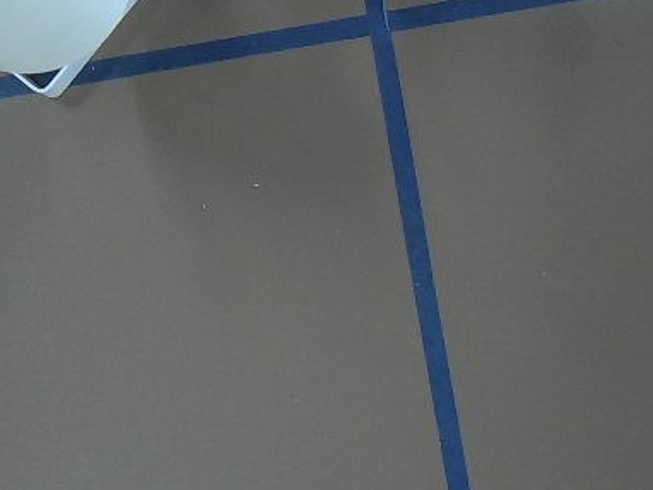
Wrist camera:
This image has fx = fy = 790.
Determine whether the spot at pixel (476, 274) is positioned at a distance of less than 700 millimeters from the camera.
Yes
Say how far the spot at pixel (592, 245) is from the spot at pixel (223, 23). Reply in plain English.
approx 196 millimeters
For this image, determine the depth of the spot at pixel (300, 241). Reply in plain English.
About 362 millimeters.
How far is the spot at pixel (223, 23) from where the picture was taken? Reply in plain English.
Maybe 360 millimeters.
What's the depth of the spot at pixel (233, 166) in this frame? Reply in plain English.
Somewhere near 362 millimeters.
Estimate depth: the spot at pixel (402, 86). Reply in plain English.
Somewhere near 359 millimeters.
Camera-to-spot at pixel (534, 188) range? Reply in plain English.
Around 359 millimeters.
